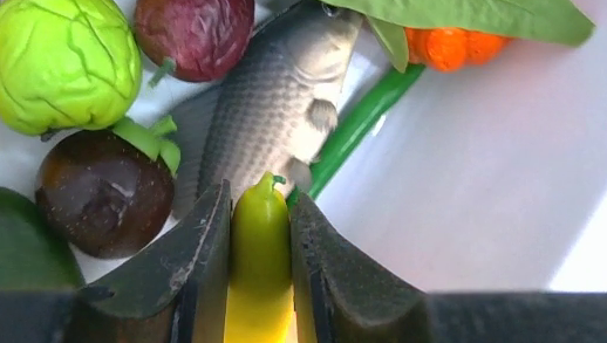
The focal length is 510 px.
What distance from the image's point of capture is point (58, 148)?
0.221 m

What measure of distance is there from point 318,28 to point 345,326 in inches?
8.49

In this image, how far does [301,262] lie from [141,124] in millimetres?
187

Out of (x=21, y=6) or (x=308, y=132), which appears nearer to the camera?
(x=21, y=6)

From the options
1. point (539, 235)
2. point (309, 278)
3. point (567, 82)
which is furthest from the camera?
point (567, 82)

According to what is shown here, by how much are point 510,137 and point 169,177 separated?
15.5cm

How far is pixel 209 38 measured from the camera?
8.45 inches

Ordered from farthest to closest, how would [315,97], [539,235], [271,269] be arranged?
[315,97]
[539,235]
[271,269]

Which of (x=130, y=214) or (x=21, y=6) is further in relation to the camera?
(x=130, y=214)

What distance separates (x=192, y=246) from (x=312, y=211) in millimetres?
34

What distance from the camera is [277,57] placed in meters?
0.243

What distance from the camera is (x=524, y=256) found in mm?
192

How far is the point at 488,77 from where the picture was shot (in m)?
0.257

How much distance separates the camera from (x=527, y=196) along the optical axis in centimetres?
20.4

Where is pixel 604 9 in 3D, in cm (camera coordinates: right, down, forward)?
(12.6, -6.8, 21.6)

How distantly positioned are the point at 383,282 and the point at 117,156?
6.90 inches

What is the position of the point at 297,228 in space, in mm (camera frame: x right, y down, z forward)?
(-2, 12, 112)

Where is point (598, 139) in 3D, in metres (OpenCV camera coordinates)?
(0.106, -0.012, 0.190)

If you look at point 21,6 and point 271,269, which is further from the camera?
point 21,6

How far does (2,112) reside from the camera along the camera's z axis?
200mm

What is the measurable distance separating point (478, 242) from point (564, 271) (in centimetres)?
3.8

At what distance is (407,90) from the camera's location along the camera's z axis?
0.953 ft

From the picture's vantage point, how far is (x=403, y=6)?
0.721ft
